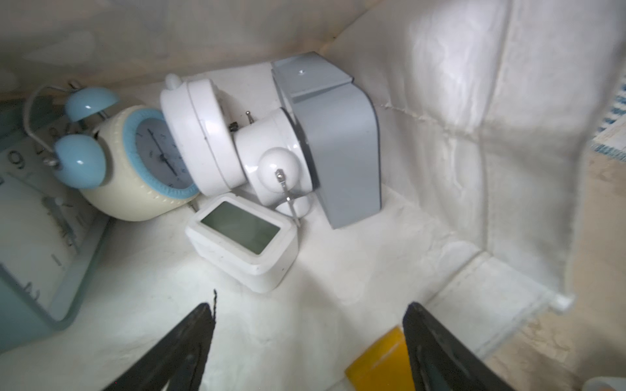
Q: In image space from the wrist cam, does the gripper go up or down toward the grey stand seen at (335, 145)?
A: Up.
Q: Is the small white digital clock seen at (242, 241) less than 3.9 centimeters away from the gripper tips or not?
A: Nope.
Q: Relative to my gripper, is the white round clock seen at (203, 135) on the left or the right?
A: Left.
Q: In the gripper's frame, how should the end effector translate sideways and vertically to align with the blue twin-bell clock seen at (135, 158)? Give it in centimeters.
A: Left: 12.9 centimeters, then up: 3.7 centimeters.
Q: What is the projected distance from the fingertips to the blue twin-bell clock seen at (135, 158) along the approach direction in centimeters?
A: Approximately 9.2 centimeters.
